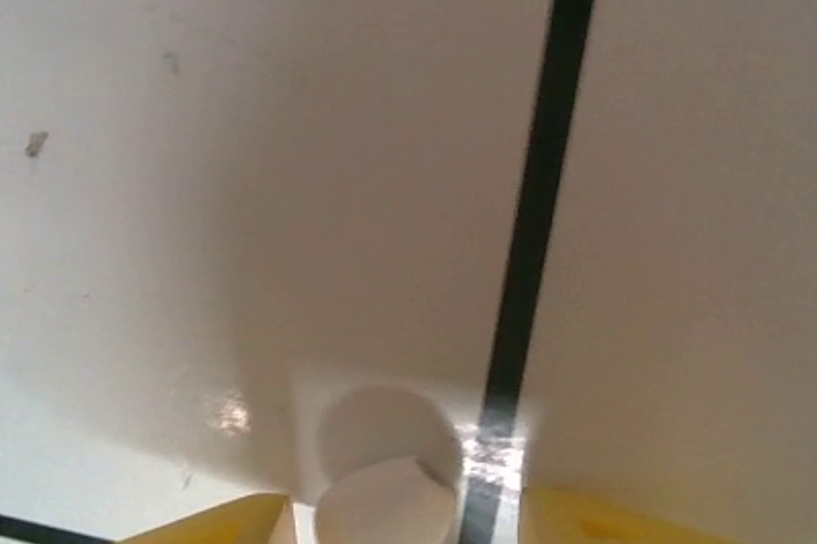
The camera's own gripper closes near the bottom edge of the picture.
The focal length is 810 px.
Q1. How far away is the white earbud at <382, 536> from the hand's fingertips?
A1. Close to 3mm.

